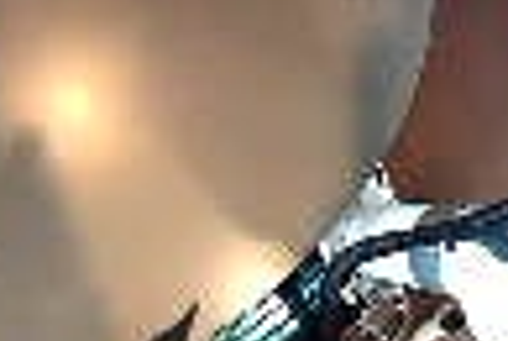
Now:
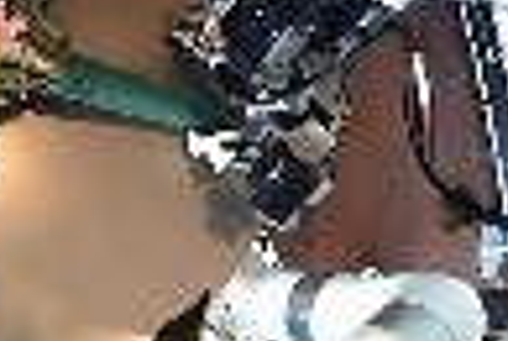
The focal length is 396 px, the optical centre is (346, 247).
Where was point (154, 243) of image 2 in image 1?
[276, 158]
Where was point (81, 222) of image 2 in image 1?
[200, 128]
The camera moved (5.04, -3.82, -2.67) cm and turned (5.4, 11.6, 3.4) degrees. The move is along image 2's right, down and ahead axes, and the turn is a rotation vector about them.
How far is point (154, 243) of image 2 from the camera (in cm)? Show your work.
In image 1: (276, 158)
Lens distortion: too large to triangulate
Depth by eye ≈ 36.2 cm
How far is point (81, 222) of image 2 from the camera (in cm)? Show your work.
In image 1: (200, 128)
Lens distortion: too large to triangulate
Depth by eye ≈ 30.6 cm
